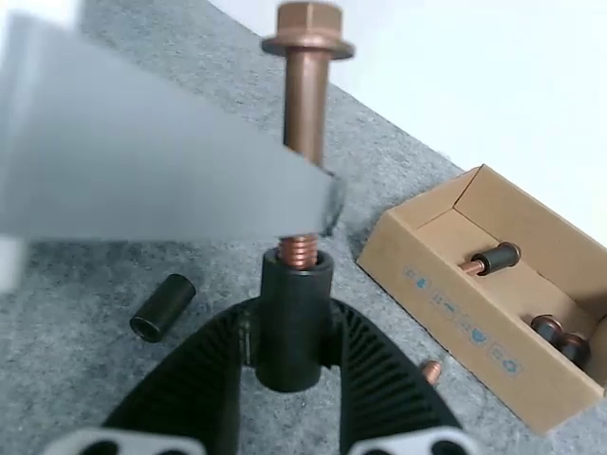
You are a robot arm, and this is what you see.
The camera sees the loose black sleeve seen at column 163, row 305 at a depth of 0.218 m.
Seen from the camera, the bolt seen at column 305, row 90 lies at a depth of 0.094 m.
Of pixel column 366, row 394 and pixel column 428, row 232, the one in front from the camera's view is pixel column 366, row 394.
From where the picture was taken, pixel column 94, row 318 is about 0.216 m away.
